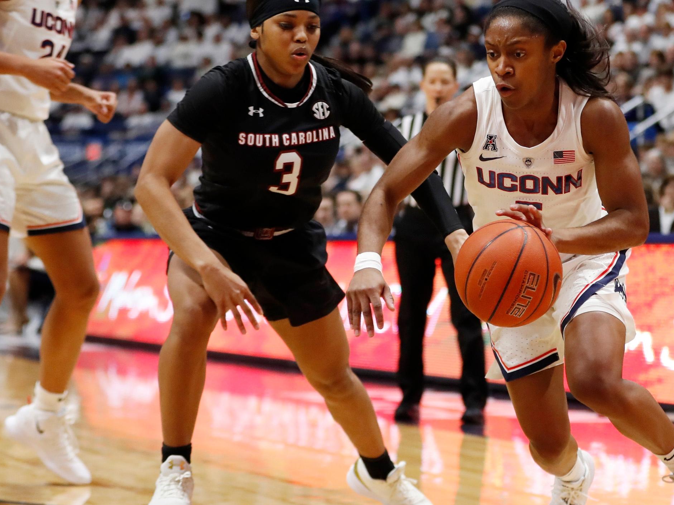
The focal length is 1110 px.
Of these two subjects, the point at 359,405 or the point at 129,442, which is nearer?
the point at 359,405

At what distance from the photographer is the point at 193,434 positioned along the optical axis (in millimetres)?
5703

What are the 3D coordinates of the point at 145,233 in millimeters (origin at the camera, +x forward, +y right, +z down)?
(11629, -1989, -195)

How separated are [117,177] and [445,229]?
11419mm

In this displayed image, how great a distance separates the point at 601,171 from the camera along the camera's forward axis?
3456 mm

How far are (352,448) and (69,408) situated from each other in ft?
5.75

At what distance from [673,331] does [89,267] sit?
11.9 feet

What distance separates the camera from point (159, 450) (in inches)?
216

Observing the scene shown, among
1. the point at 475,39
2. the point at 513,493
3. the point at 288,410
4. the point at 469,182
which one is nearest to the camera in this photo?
the point at 469,182

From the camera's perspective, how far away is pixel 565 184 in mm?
3556

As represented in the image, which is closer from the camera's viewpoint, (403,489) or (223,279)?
(223,279)

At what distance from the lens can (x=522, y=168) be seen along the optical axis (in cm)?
354

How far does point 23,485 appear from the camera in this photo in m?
4.58

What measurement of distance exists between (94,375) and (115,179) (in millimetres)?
6174

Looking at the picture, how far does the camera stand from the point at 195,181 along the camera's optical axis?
14447 millimetres

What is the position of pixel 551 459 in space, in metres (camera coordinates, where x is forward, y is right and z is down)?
(3.64, 0.70, 0.68)

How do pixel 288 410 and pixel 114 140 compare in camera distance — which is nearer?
pixel 288 410

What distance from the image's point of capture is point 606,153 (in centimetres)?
343

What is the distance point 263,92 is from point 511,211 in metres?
0.96

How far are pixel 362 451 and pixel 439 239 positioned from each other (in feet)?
8.82

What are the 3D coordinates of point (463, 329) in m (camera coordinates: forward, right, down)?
(6.50, 0.74, 0.45)

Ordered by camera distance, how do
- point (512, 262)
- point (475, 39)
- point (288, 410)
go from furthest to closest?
point (475, 39), point (288, 410), point (512, 262)

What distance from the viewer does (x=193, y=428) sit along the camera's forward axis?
12.9ft
